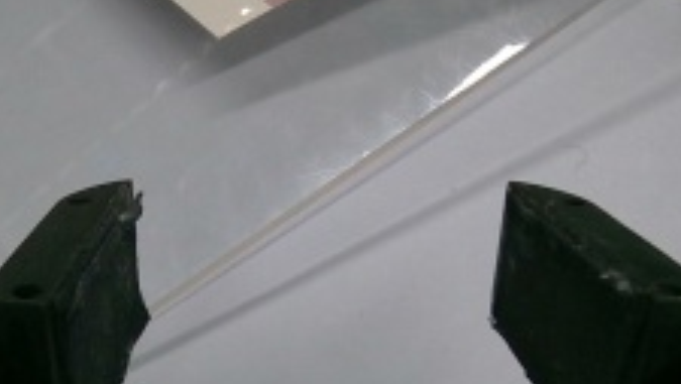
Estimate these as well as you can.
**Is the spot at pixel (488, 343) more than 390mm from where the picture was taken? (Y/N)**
N.

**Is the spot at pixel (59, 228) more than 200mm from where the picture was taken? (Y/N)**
N.

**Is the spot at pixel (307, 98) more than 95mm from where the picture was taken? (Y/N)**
Y.

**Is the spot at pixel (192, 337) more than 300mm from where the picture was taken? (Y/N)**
N.

